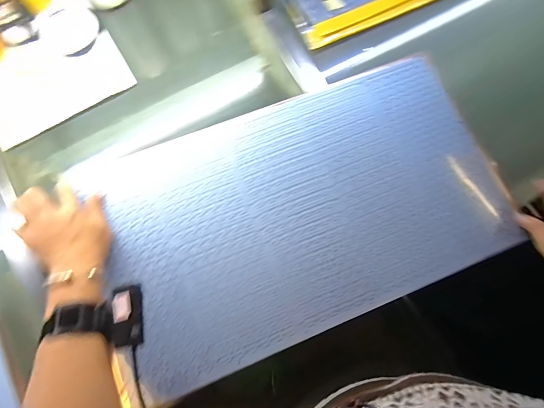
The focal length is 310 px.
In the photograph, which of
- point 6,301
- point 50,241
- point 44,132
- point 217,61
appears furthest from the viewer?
point 217,61

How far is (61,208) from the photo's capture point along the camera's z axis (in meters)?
0.425

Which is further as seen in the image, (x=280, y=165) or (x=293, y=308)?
(x=280, y=165)

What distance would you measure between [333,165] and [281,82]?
173 mm

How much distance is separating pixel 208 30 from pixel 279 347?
2.101 ft

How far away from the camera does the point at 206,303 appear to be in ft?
1.395

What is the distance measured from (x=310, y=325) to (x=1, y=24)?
26.62 inches

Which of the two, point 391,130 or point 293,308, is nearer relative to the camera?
point 293,308

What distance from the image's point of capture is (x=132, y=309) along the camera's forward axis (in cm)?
34.0

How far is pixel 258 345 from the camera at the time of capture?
41.0cm

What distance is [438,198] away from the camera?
0.467m

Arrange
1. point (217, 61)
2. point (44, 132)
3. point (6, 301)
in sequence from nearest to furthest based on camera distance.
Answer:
point (6, 301) < point (44, 132) < point (217, 61)

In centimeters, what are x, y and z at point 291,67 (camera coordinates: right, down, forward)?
(3.4, -22.6, 53.2)

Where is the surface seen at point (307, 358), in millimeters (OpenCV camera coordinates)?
(72, 312, 598)

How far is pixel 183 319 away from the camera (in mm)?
420

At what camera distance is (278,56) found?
0.539 m

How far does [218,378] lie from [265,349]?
72 millimetres

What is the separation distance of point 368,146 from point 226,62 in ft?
1.435

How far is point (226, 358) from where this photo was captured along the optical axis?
40.6 centimetres

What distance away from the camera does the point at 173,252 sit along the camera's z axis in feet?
1.467

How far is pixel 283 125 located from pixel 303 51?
13.9 centimetres

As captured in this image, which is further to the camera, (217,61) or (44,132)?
(217,61)

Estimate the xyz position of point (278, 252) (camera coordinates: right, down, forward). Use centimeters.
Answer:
(1.0, 7.1, 44.4)
